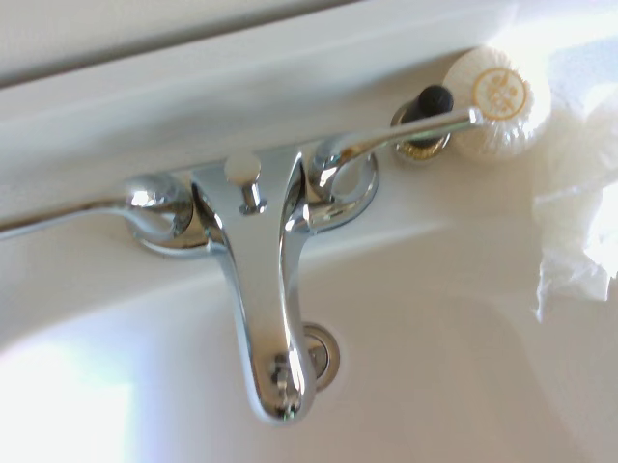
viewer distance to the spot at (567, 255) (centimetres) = 33
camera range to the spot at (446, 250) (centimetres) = 34
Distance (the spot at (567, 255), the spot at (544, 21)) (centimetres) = 14
